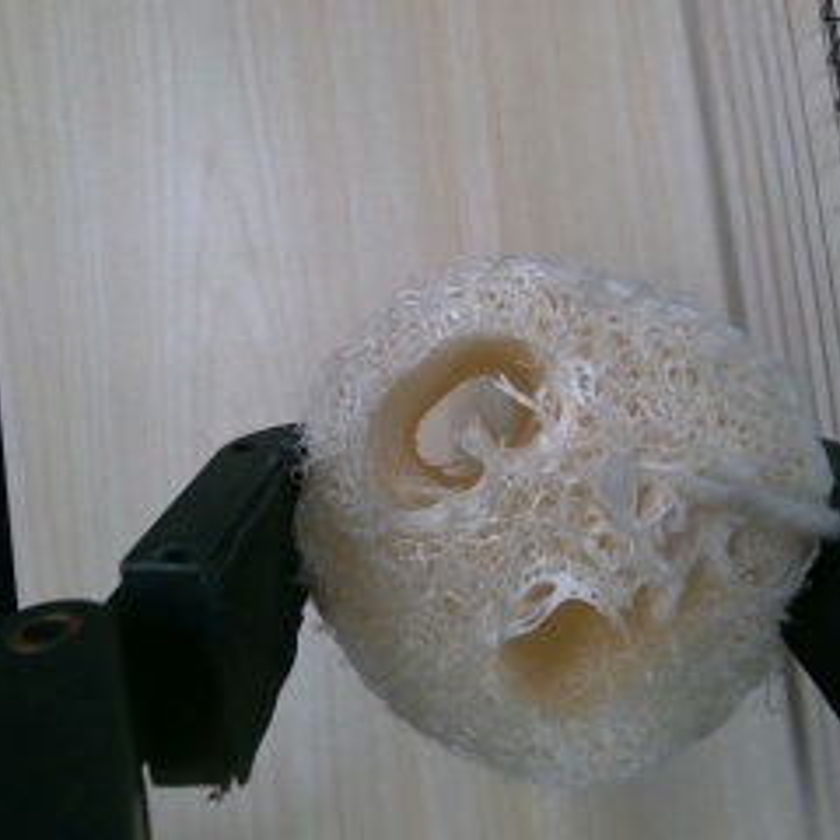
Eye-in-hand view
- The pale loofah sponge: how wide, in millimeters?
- 58 mm.
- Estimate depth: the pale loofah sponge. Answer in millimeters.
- 79 mm.
